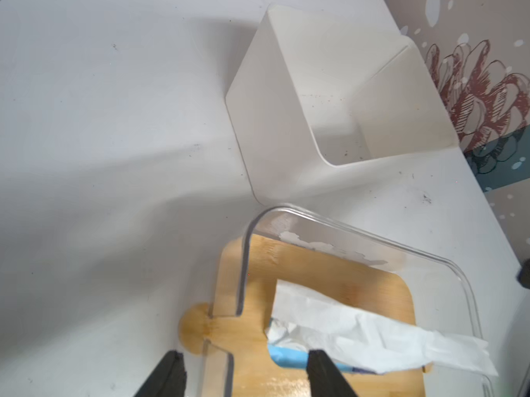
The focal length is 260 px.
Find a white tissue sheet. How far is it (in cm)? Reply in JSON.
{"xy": [365, 340], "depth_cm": 12.2}
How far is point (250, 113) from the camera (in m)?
0.234
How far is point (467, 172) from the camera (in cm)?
48.1
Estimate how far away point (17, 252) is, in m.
0.164
